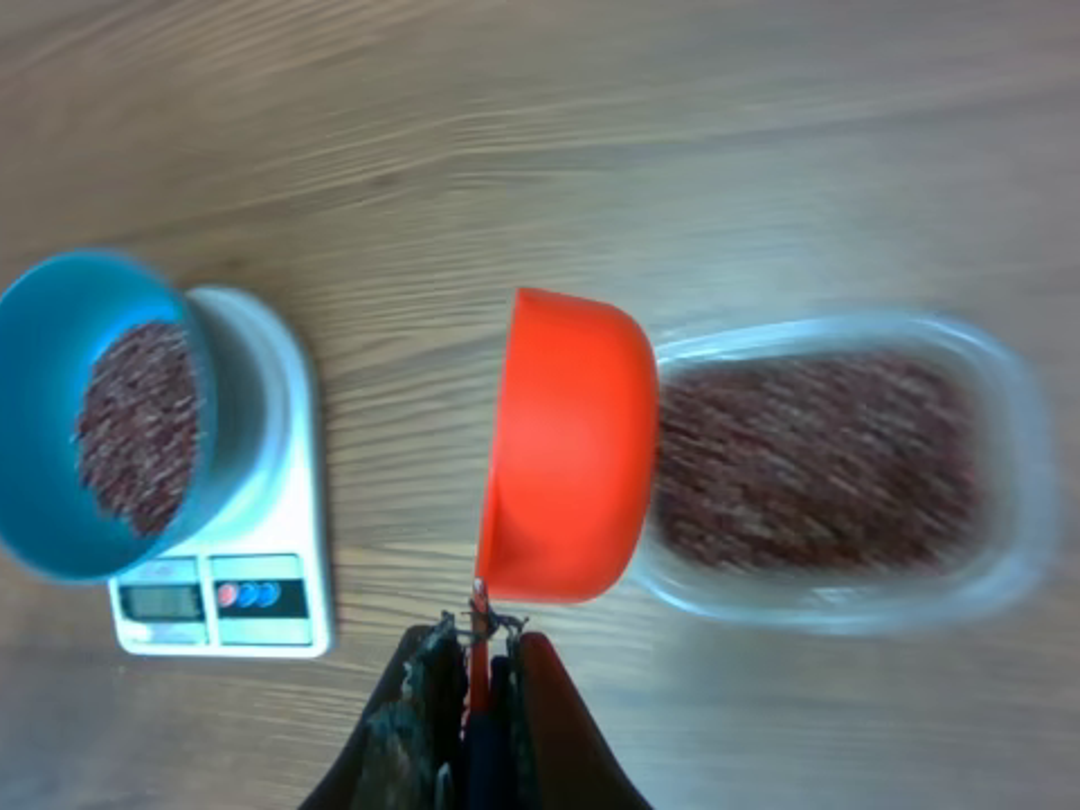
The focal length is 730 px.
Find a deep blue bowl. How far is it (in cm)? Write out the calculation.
Pixel: (88, 293)
Endpoints: (88, 253), (88, 579)
Apparent span = 579 - 253 = 326 px
Physical span ≈ 16.7 cm
Distance from the camera = focal length * physical span / apparent span = 730 * 16.7 / 326 = 37.4 cm
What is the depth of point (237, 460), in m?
0.378
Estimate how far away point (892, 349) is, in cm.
30.8
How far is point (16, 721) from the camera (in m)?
0.509
